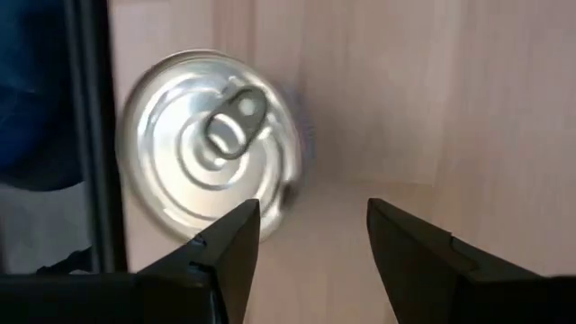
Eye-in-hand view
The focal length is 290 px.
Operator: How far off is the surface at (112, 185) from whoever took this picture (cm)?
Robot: 18.7
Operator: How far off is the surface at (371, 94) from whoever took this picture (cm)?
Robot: 13.6
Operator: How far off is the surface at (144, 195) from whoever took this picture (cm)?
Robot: 12.6
